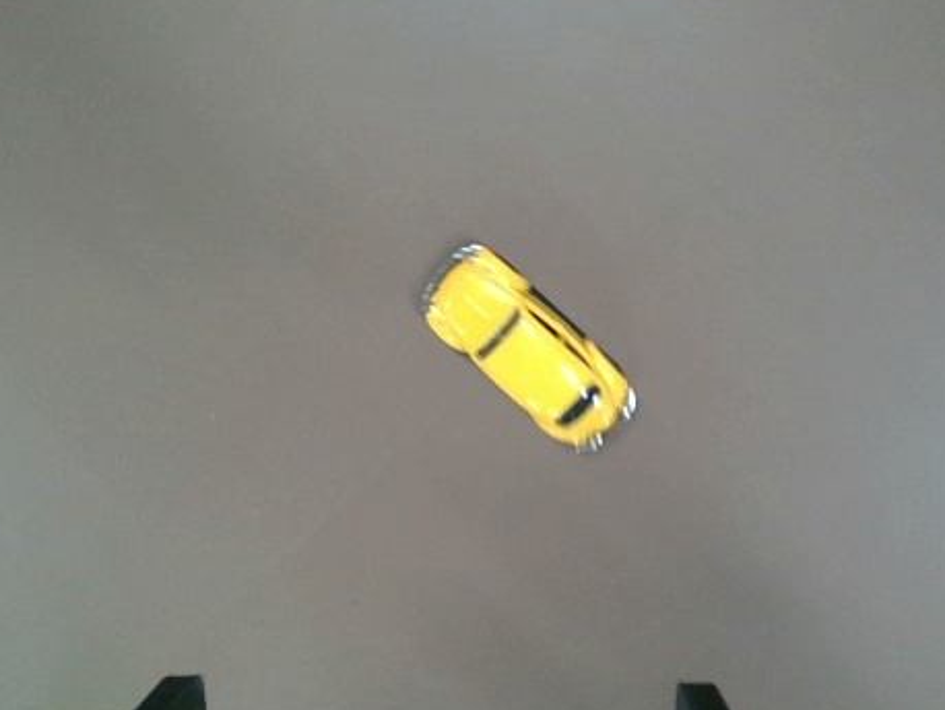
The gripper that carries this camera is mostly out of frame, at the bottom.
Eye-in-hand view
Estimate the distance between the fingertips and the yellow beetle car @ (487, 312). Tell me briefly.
approx 23 cm

